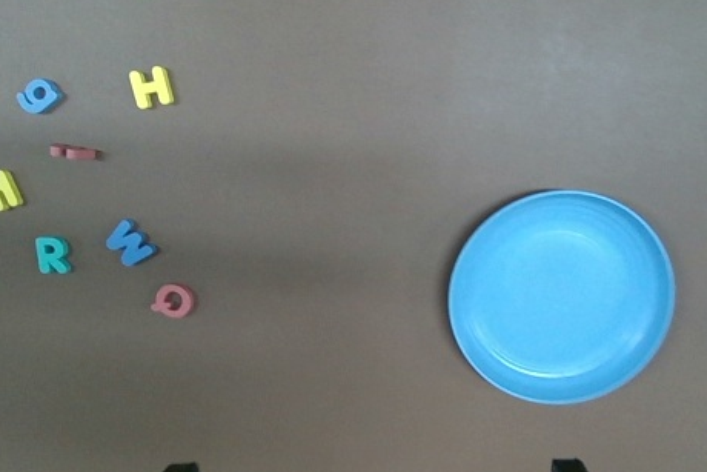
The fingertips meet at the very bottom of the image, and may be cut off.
### Please say if the blue plate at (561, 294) is on the left or right of the tool.
a. right
b. left
a.

### Would moving the gripper 800 millimetres in its pointing direction leave it still before the blue plate?
a. No
b. Yes
a.

